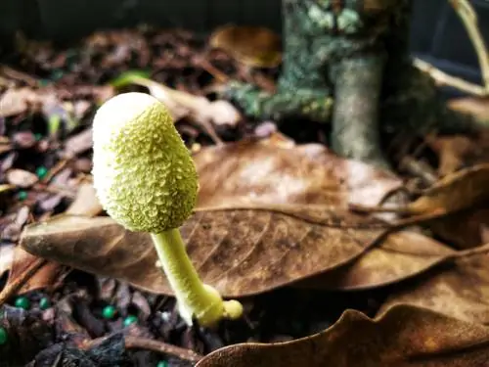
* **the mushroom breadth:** 18 mm
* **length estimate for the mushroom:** 46 mm
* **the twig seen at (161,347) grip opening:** 2 mm
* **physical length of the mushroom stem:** 23 mm
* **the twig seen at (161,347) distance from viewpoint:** 193 mm
